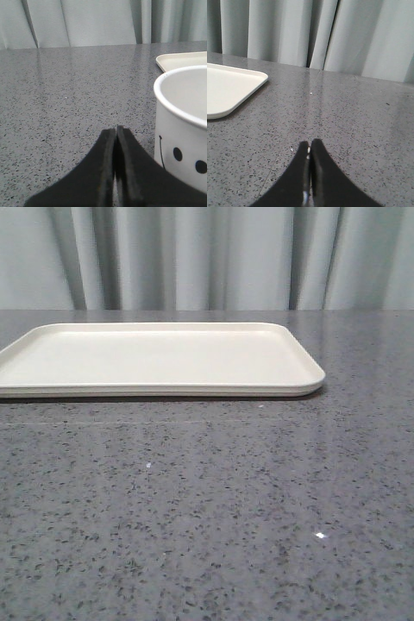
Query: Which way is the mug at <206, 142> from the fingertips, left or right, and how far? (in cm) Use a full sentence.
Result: For the fingers to line up with the mug at <206, 142>, the hand should shift 4.6 cm right.
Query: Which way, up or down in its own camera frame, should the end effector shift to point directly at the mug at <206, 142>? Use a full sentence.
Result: Going by the hand-eye camera, the hand must shift toward the mug at <206, 142> up.
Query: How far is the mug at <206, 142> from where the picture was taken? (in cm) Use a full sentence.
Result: Along the camera's viewing axis, the mug at <206, 142> is 10.7 cm out.
